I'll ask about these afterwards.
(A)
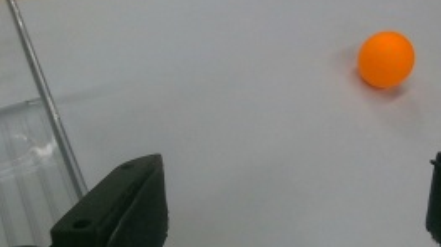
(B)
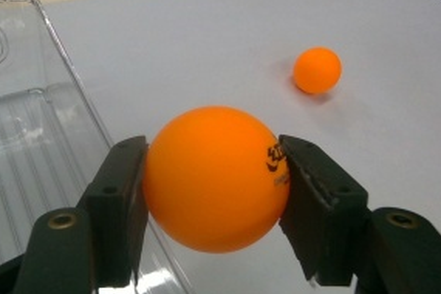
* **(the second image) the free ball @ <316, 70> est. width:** 0.039 m
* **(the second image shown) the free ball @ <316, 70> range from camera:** 0.282 m
